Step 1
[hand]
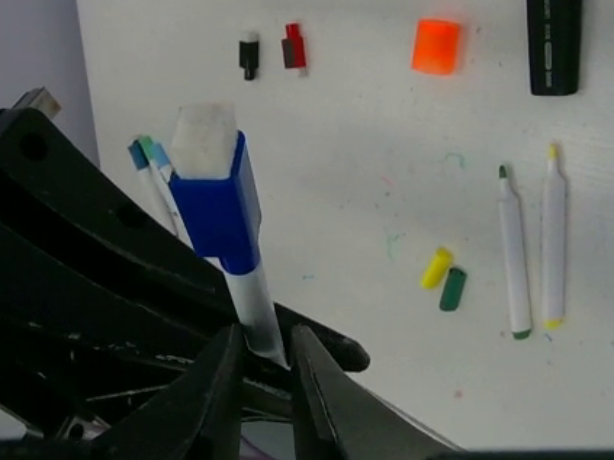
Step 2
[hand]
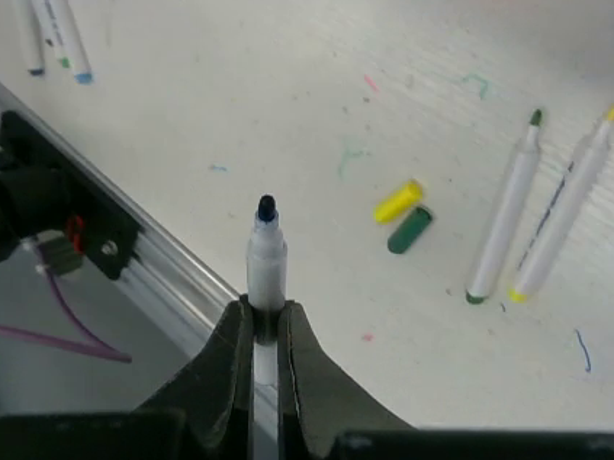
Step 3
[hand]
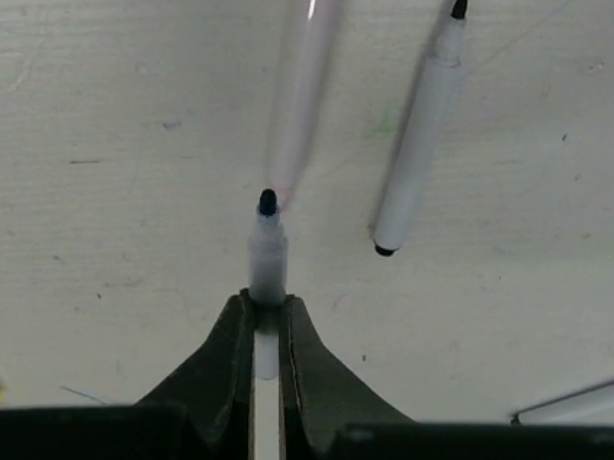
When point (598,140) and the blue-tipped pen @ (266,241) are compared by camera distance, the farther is point (598,140).
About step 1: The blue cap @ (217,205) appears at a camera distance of 9.8 cm.
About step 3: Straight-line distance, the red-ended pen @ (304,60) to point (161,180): 6.3 cm.
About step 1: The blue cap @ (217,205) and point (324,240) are 39.2 cm apart.
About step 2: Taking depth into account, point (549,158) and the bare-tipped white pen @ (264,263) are 21.8 cm apart.
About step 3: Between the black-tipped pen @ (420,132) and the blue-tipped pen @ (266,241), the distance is 7.1 cm.
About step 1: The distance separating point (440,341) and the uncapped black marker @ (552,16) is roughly 24.0 cm.
